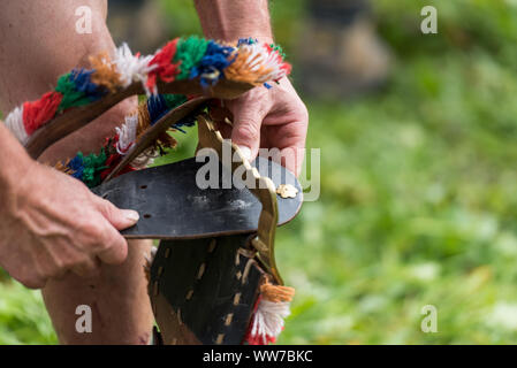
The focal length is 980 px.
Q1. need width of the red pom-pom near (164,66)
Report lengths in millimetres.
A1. 31 millimetres.

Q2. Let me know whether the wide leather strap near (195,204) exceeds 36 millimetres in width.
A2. Yes.

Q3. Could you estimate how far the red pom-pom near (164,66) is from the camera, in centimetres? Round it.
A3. 99 centimetres.

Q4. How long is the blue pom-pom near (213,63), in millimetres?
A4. 45 millimetres.

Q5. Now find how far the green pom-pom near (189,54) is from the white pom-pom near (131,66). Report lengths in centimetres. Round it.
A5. 6 centimetres.

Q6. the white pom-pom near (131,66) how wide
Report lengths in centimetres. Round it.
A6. 4 centimetres.

